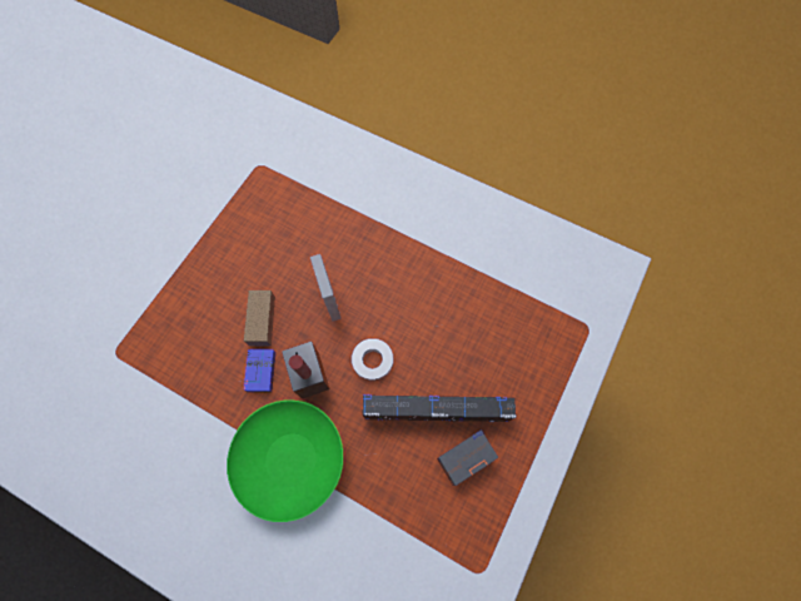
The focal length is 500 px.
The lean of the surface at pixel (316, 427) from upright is 55 deg.
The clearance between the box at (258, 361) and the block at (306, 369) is 25 mm.
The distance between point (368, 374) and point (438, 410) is 121 mm.
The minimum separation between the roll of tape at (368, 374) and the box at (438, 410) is 30 mm.
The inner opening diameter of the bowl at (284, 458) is 155 mm.
